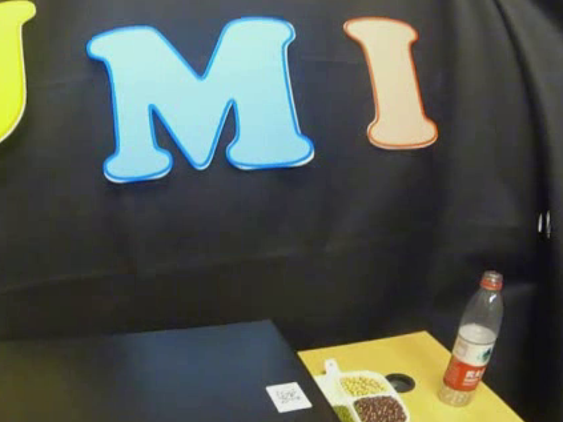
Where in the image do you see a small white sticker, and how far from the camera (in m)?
[289, 397], 0.276 m

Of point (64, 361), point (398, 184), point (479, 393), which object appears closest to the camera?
point (64, 361)

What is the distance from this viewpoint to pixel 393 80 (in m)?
0.71

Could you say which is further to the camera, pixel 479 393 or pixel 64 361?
pixel 479 393

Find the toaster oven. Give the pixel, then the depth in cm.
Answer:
(135, 404), 25.3 cm

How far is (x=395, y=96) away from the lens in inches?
28.00

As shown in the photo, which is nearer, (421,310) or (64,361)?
(64,361)

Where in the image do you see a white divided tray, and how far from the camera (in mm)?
[368,404], 472 mm

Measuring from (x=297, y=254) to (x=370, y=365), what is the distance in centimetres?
22.7

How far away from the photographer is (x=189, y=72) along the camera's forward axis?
58.8 centimetres

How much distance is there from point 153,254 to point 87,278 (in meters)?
0.10

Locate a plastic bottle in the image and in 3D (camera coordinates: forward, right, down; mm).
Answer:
(473, 340), at (466, 247, 162)

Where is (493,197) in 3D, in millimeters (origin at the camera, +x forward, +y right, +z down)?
(779, 432, -47)

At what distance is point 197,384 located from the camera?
0.29m

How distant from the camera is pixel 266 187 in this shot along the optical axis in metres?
0.64

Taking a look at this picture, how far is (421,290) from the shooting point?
30.53 inches

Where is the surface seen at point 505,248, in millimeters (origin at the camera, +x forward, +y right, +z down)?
(797, 476, 63)

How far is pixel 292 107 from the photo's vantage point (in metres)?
0.65

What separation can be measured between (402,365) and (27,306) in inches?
22.82

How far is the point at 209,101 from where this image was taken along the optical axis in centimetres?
60.2

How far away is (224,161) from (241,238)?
5.23 inches
